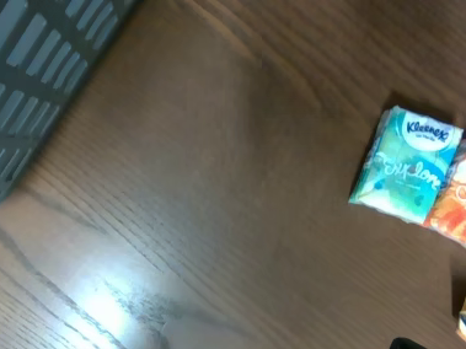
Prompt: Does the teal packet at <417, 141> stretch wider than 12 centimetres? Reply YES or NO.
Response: NO

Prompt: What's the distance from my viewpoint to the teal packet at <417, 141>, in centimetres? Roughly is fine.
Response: About 28 centimetres

